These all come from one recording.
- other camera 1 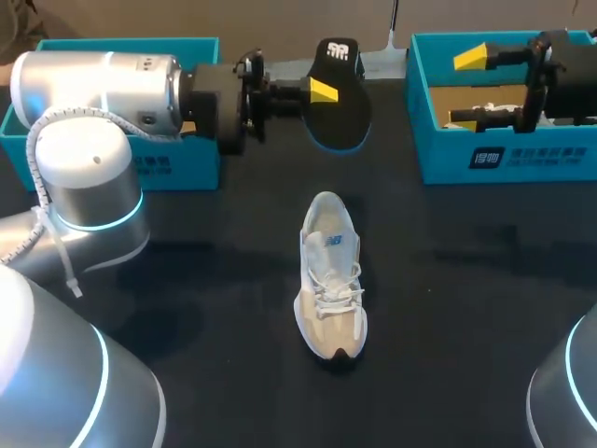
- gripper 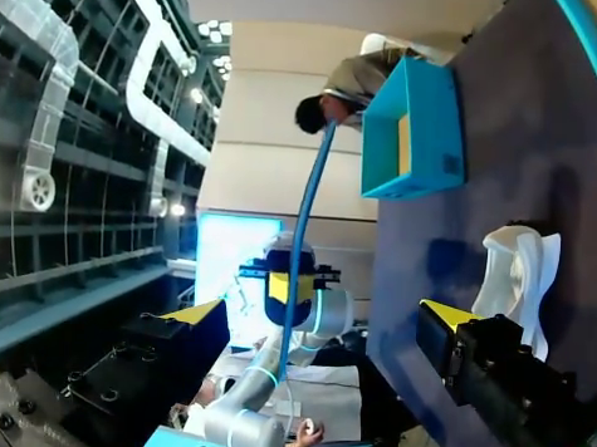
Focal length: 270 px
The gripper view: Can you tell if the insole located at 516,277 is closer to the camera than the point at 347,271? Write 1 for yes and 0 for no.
1
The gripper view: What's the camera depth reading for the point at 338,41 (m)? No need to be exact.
about 1.9 m
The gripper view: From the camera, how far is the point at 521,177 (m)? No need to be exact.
about 0.3 m
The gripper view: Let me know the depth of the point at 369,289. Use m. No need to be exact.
about 2.3 m
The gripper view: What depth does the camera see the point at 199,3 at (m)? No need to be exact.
about 1.1 m
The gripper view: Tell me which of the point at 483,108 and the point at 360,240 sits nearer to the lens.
the point at 483,108
